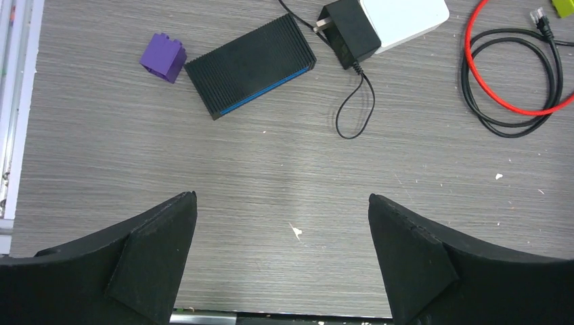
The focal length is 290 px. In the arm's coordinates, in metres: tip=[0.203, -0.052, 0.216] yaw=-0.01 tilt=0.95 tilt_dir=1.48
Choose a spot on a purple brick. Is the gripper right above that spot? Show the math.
Purple brick: at (164, 57)
Going straight down, the gripper lands at: (264, 191)
Gap right in the picture ~ -0.111 m
Gap up in the picture ~ 0.146 m
Picture right, in the arm's axes = (cos(yaw), sin(yaw)) = (cos(-0.01), sin(-0.01)) = (1.000, -0.010)
Picture up, in the arm's axes = (-sin(yaw), cos(yaw)) = (0.010, 1.000)
Move = gap right * picture right + gap up * picture up = -0.111 * (1.000, -0.010) + 0.146 * (0.010, 1.000) = (-0.110, 0.147) m
New position = tip + move = (0.203, -0.052) + (-0.110, 0.147) = (0.093, 0.095) m
Length of the move = sqrt((-0.110)**2 + 0.147**2) = 0.184 m
Lined up (within 0.02 m)? 0.184 >= 0.02, so no
